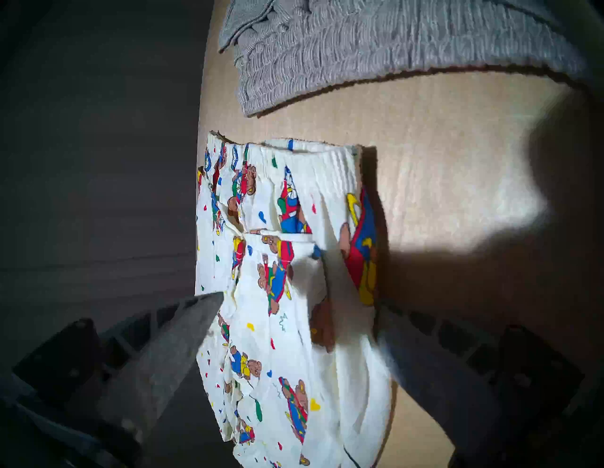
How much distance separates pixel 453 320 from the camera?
2.88 inches

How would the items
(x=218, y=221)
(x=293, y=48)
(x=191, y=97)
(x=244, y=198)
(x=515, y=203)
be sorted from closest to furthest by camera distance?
(x=515, y=203) → (x=293, y=48) → (x=244, y=198) → (x=218, y=221) → (x=191, y=97)

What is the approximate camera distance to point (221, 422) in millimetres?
358

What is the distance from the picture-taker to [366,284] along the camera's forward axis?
3.79 inches

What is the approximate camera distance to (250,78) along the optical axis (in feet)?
0.530

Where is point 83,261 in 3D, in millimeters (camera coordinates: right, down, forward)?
(-785, 108, 714)

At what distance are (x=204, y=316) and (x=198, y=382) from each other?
1.472 meters

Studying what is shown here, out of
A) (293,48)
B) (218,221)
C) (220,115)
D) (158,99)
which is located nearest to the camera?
(293,48)

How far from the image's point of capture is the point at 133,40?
1.810 feet

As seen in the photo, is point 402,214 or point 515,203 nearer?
point 515,203

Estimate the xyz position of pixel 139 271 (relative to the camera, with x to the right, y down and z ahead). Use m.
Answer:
(-0.628, 0.155, 0.847)

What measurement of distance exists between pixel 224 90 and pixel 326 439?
0.339 m

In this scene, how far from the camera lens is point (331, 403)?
10.6 cm

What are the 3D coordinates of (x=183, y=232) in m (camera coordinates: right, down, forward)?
(-0.465, 0.001, 0.898)

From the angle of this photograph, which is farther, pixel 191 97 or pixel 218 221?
pixel 191 97

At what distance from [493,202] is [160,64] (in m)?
0.929

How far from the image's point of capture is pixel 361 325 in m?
0.099

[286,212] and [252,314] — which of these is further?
[252,314]

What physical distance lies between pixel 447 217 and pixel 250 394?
27.3cm

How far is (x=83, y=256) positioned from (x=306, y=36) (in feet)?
3.296

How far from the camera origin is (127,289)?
83.9 cm

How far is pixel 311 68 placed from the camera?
113 mm

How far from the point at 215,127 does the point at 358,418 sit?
0.324 metres
